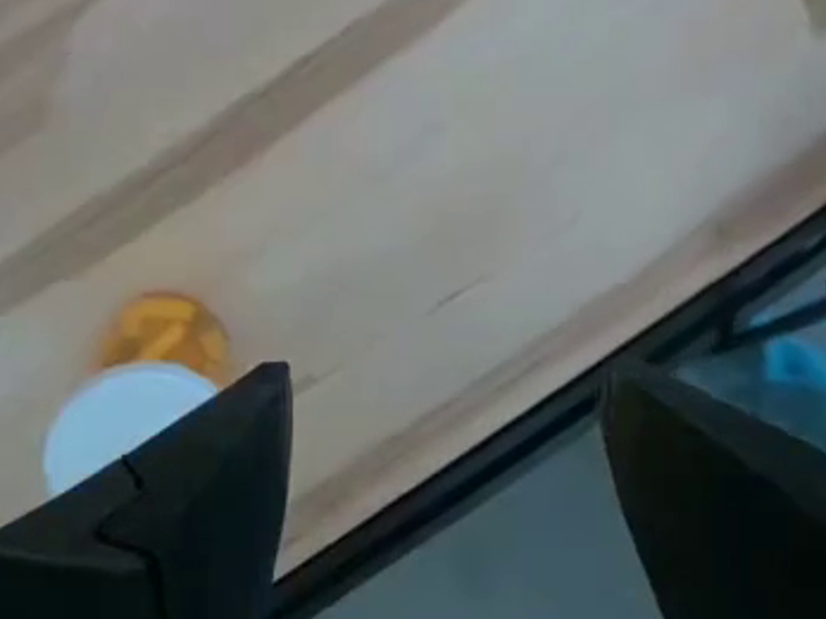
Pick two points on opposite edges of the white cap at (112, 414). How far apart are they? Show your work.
Actual span ≈ 3.7 cm
Edges: (43, 460), (184, 367)
Span in the image = sqrt((184 - 43)^2 + (460 - 367)^2) = 169 px
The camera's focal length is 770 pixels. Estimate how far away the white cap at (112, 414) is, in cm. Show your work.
Depth = focal length * actual span / span in the image = 770 * 3.7 / 169 = 16.9 cm
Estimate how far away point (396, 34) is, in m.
0.224
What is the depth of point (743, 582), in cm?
7.3
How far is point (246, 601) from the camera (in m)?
0.082
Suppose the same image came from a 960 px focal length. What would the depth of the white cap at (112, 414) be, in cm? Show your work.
Depth = focal length * actual span / span in the image = 960 * 3.7 / 169 = 21.0 cm
